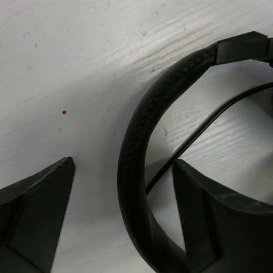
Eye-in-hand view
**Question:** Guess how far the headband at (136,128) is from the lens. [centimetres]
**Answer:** I'd say 12.6 centimetres.

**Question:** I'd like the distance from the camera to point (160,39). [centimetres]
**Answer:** It's about 14.0 centimetres away.

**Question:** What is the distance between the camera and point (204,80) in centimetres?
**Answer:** Depth: 14.7 centimetres.

